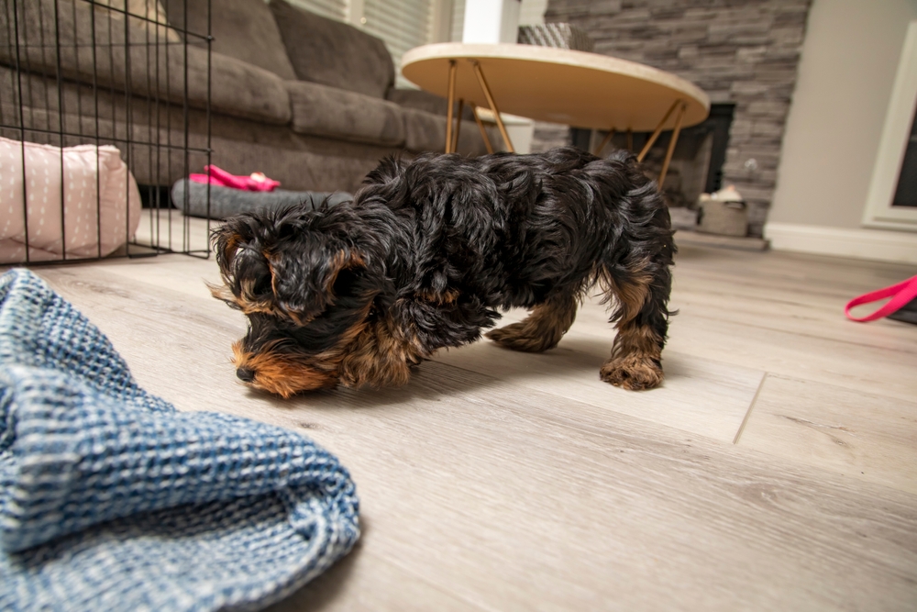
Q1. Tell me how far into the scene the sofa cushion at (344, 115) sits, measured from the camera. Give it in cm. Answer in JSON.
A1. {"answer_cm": 260.0}

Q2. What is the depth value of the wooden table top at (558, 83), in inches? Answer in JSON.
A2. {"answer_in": 65.2}

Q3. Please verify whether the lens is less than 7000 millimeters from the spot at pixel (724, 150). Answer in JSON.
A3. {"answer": true}

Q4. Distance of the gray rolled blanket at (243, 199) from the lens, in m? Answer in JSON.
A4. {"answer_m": 1.901}

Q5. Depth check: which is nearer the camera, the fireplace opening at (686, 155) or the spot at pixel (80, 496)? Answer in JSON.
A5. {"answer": "spot at pixel (80, 496)"}

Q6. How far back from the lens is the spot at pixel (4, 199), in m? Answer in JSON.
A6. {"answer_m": 1.190}

